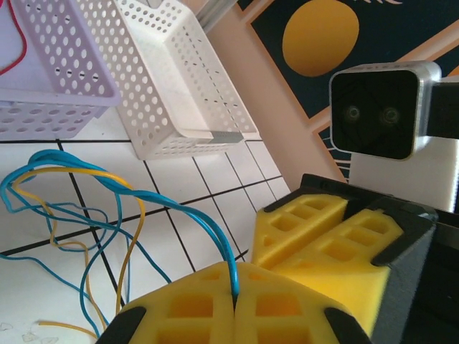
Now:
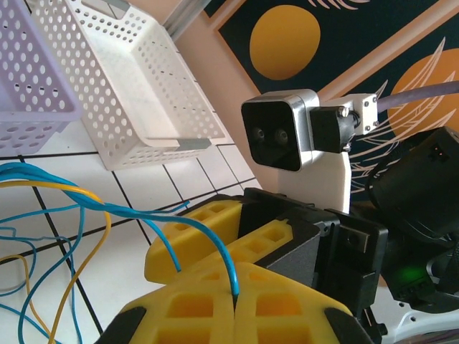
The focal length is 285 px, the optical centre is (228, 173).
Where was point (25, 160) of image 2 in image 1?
[62, 144]
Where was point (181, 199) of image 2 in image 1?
[210, 193]
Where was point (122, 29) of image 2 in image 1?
[157, 19]
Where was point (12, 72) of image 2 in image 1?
[54, 56]
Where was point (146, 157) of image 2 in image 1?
[178, 148]
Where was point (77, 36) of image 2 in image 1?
[117, 22]
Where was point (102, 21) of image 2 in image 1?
[138, 9]
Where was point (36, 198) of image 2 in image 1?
[72, 183]
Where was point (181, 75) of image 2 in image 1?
[213, 67]
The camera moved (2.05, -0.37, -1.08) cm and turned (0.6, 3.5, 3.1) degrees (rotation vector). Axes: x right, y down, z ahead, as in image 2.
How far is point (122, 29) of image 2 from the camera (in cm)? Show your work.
In image 1: (157, 19)
Lens distortion: small
Corrected for the turn = (157, 19) rotated by (-0.6, -3.5, -3.1) degrees = (130, 25)
Parallax in x = 130 − 122 = 8 px, too small to triangulate
Depth by eye ≈ 51.8 cm
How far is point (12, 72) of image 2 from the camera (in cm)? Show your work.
In image 1: (54, 56)
Lens distortion: small
Corrected for the turn = (54, 56) rotated by (-0.6, -3.5, -3.1) degrees = (24, 65)
Parallax in x = 24 − 12 = 12 px
Pixels from centre = 24 − 228 = -204 px
Depth = (focal length × move right − pixels from centre × move ahead) ÷ parallax = (285 × 2.05 − (-204) × (-1.08)) ÷ 12 = (584.25 − 220.32) ÷ 12 = 363.93 ÷ 12 = 30.3 cm
